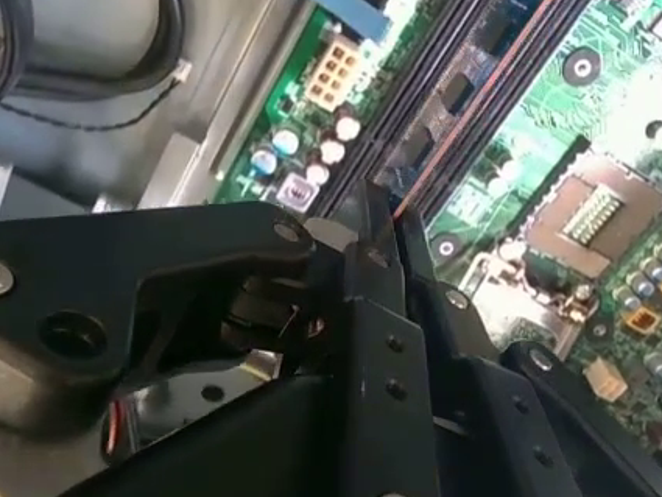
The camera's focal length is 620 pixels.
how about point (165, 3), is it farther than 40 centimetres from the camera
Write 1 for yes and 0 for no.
0
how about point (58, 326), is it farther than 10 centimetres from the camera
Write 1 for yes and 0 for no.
0
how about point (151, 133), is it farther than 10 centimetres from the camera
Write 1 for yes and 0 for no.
1
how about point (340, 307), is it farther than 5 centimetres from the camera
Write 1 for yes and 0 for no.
1
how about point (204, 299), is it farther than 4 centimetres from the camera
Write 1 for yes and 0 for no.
1
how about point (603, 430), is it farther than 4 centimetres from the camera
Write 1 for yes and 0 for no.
1
